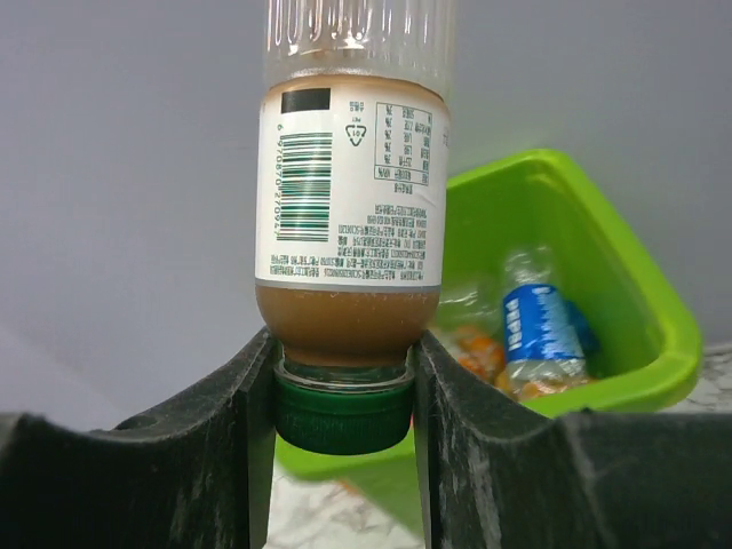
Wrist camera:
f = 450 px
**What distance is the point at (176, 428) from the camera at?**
7.0 centimetres

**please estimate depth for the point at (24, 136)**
50.9 centimetres

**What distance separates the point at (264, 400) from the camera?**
11.3 centimetres

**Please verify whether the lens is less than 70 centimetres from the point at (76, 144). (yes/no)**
yes

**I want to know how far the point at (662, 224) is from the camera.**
50.8 centimetres

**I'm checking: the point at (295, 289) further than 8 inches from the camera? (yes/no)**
no

